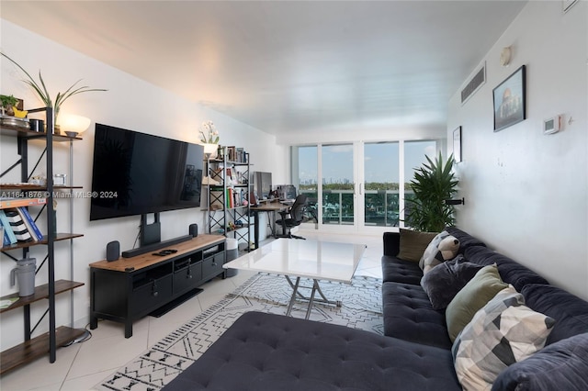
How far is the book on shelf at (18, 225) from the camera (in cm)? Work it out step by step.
Edge pixels: (10, 209), (25, 241)
Actual span ≈ 24.3 cm
Span in pixels = √((25 - 10)² + (241 - 209)²) = 35 px
Focal length ≈ 270 px
Depth = focal length · actual span / span in pixels = 270 · 24.3 / 35 = 187.5 cm
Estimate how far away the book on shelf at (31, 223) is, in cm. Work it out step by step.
Edge pixels: (20, 207), (40, 240)
Actual span ≈ 27.3 cm
Span in pixels = √((40 - 20)² + (240 - 207)²) = 39 px
Depth = focal length · actual span / span in pixels = 270 · 27.3 / 39 = 189.0 cm
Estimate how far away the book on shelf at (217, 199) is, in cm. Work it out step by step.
Edge pixels: (216, 191), (216, 210)
Actual span ≈ 29.7 cm
Span in pixels = 210 - 191 = 19 px
Depth = focal length · actual span / span in pixels = 270 · 29.7 / 19 = 422.1 cm
